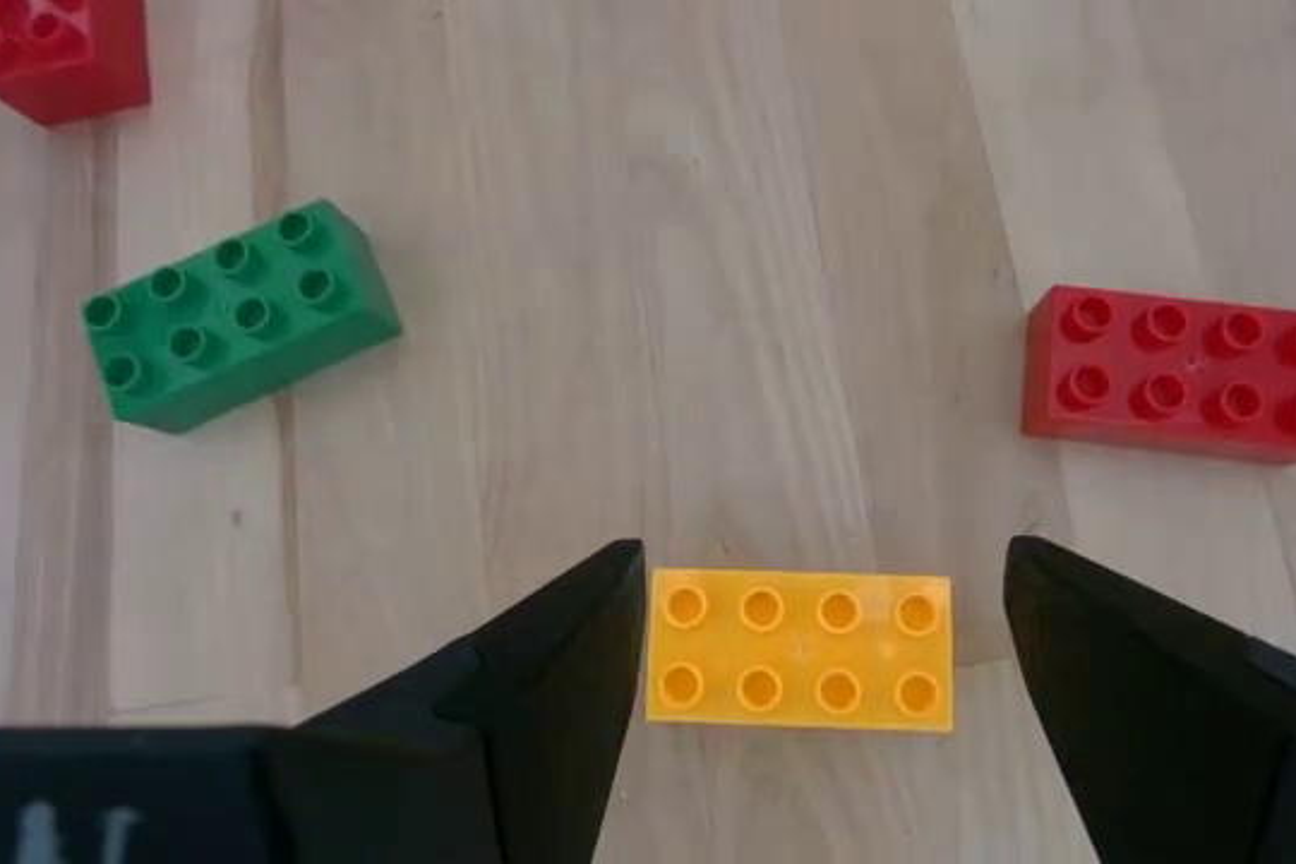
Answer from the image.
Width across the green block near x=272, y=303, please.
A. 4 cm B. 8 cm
A. 4 cm
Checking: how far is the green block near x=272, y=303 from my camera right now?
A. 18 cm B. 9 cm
A. 18 cm
